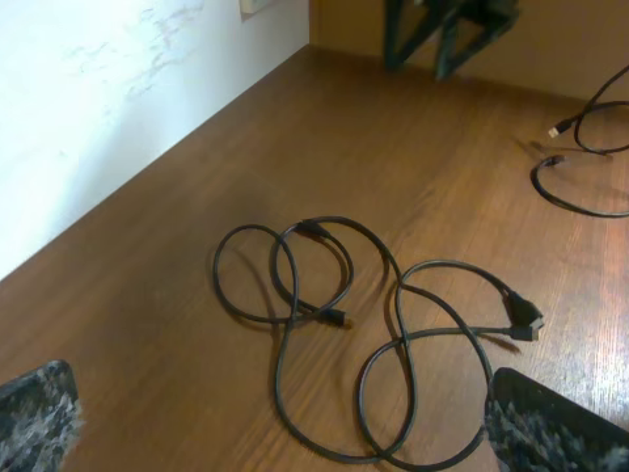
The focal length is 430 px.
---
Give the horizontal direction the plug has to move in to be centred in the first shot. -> Left
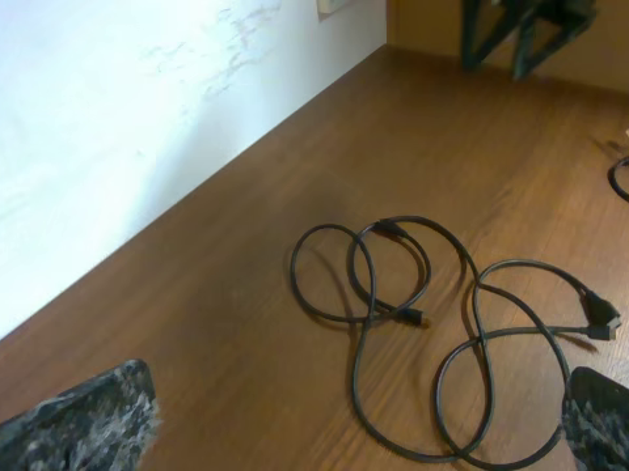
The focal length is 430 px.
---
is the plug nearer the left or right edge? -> Right
